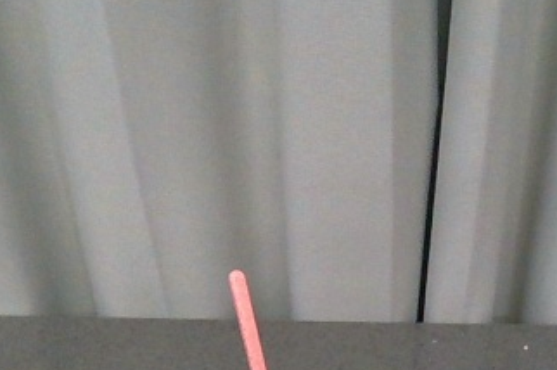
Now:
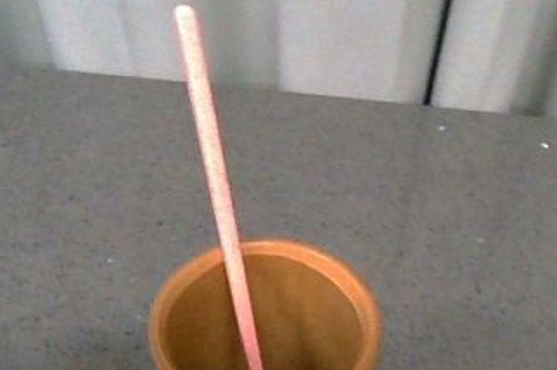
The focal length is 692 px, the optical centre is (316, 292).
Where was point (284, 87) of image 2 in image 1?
[296, 317]
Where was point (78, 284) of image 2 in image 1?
out of view
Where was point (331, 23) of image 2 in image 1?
[333, 263]
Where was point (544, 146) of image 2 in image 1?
[525, 348]
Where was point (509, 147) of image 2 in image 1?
[496, 352]
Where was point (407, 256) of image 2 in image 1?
out of view
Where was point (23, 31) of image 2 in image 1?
[73, 288]
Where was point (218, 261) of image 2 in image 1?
out of view
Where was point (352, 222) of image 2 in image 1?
out of view
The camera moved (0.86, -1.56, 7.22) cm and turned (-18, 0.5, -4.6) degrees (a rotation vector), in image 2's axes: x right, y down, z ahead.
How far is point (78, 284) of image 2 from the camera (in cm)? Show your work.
Same point in image 1: out of view, so can't triangulate
Estimated depth: about 41.8 cm
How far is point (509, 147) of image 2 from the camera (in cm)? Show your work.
Same point in image 1: (496, 352)
Lens distortion: small
Without the rotation = (496, 352) rotated by (18, -0.5, 4.6) degrees = (496, 147)
Parallax in x = 496 - 509 = -13 px
Pixels from centre = 496 - 316 = 180 px
Depth = (focal length * move right - pixels from centre * move ahead) / parallax = (692 * 0.86 - 180 * 7.22) / (-13) = (595.12 - 1299.6) / (-13) = -704.48 / (-13) = 54.2 cm
